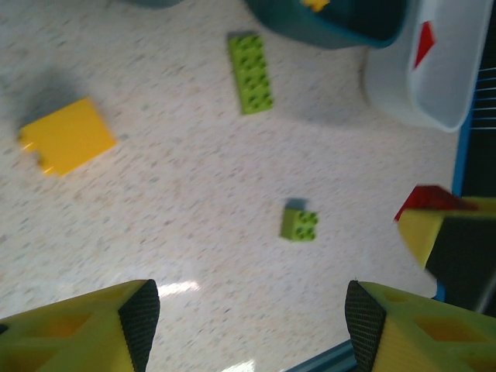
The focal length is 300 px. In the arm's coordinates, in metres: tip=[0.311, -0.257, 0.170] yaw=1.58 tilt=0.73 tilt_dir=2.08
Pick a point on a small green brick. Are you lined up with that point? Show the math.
Small green brick: pixel (299, 224)
Where the gripper would land if lowered vertically: (119, 207)
Error right in the image ≈ 0.164 m
Error up in the image ≈ -0.036 m
Image right, in the arm's axes = (cos(yaw), sin(yaw)) = (cos(1.58), sin(1.58)) = (-0.009, 1.000)
Image up, in the arm's axes = (-sin(yaw), cos(yaw)) = (-1.000, -0.009)
Move = error right * image right + error up * image up = 0.164 * (-0.009, 1.000) + (-0.036) * (-1.000, -0.009) = (0.035, 0.164) m
Goal = tip + move = (0.311, -0.257) + (0.035, 0.164) = (0.346, -0.093) m
Distance to move = sqrt(0.035^2 + 0.164^2) = 0.168 m
Lined up (within 0.02 m)? 0.168 >= 0.02, so no
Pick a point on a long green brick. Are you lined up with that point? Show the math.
Long green brick: pixel (250, 62)
Where the gripper would land if lowered vertically: (119, 207)
Error right in the image ≈ 0.110 m
Error up in the image ≈ 0.114 m
Image right, in the arm's axes = (cos(yaw), sin(yaw)) = (cos(1.58), sin(1.58)) = (-0.009, 1.000)
Image up, in the arm's axes = (-sin(yaw), cos(yaw)) = (-1.000, -0.009)
Move = error right * image right + error up * image up = 0.110 * (-0.009, 1.000) + 0.114 * (-1.000, -0.009) = (-0.115, 0.109) m
Goal = tip + move = (0.311, -0.257) + (-0.115, 0.109) = (0.196, -0.148) m
Distance to move = sqrt((-0.115)^2 + 0.109^2) = 0.158 m
Lined up (within 0.02 m)? 0.158 >= 0.02, so no
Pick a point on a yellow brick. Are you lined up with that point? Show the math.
Yellow brick: pixel (68, 136)
Where the gripper would land if lowered vertically: (119, 207)
Error right in the image ≈ -0.032 m
Error up in the image ≈ 0.051 m
Image right, in the arm's axes = (cos(yaw), sin(yaw)) = (cos(1.58), sin(1.58)) = (-0.009, 1.000)
Image up, in the arm's axes = (-sin(yaw), cos(yaw)) = (-1.000, -0.009)
Move = error right * image right + error up * image up = -0.032 * (-0.009, 1.000) + 0.051 * (-1.000, -0.009) = (-0.051, -0.032) m
Goal = tip + move = (0.311, -0.257) + (-0.051, -0.032) = (0.260, -0.289) m
Distance to move = sqrt((-0.051)^2 + (-0.032)^2) = 0.060 m
Lined up (within 0.02 m)? 0.060 >= 0.02, so no
